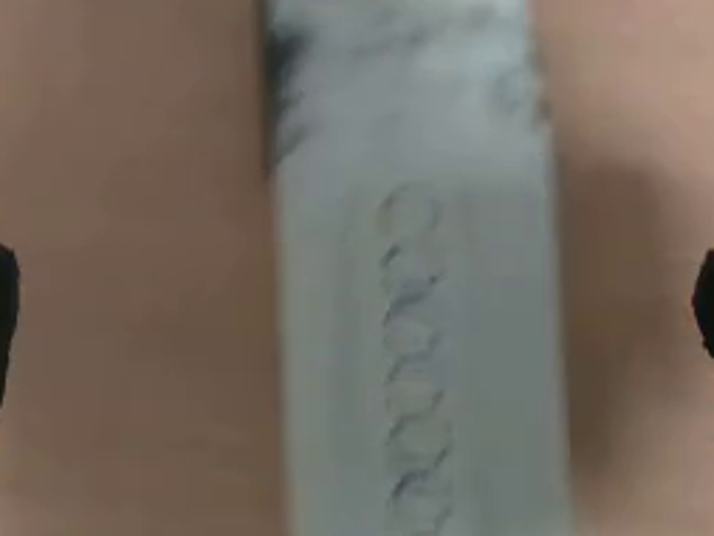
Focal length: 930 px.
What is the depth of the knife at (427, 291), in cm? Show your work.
Actual span ≈ 5.2 cm
Edges: (280, 300), (559, 284)
Span in pixels = sqrt((559 - 280)^2 + (300 - 284)^2) = 279 px
Depth = focal length * actual span / span in pixels = 930 * 5.2 / 279 = 17.3 cm
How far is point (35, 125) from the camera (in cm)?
18.0
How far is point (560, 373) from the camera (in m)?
0.17
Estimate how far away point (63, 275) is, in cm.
17.4
